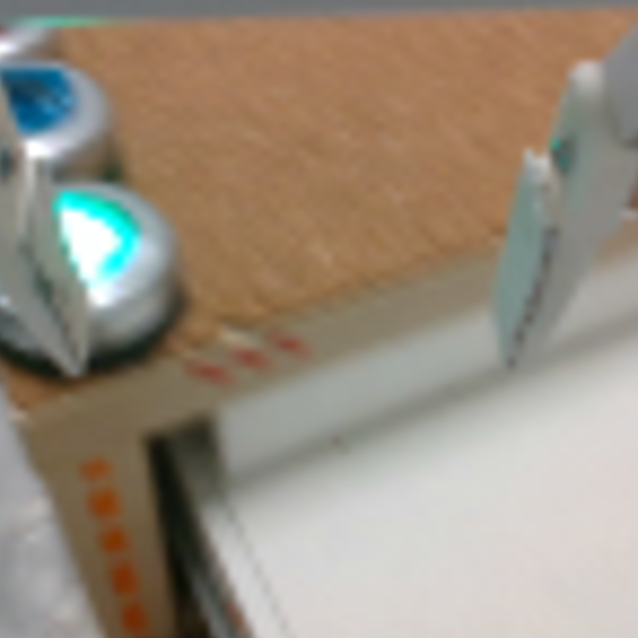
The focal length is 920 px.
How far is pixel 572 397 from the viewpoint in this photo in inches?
13.48

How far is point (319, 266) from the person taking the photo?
0.249m

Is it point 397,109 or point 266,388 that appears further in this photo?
point 397,109

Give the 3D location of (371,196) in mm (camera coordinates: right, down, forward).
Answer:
(15, -36, 267)

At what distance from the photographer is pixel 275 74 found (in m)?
0.307

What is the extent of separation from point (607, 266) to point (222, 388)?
156 mm

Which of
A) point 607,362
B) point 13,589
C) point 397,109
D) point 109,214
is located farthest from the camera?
point 13,589

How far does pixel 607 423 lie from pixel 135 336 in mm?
188

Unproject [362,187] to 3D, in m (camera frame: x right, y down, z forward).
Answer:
(0.013, -0.039, 0.270)

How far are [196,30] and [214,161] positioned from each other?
0.071 metres

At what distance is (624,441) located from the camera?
13.11 inches

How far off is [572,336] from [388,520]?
0.349ft

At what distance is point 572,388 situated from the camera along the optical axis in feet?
1.131

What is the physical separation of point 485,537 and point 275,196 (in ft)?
0.442

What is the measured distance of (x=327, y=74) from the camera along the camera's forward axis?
307 millimetres

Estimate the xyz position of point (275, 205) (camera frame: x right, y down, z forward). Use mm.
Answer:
(-13, -33, 265)

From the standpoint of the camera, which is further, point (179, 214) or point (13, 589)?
point (13, 589)

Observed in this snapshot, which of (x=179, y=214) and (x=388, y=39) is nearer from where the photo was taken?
(x=179, y=214)

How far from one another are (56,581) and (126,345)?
0.289 metres

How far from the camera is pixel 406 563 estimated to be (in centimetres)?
30.1

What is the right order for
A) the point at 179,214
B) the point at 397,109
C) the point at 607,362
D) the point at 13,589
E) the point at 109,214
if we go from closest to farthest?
the point at 109,214, the point at 179,214, the point at 397,109, the point at 607,362, the point at 13,589

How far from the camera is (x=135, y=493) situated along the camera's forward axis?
27.3cm

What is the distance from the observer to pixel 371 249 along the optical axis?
0.254 metres
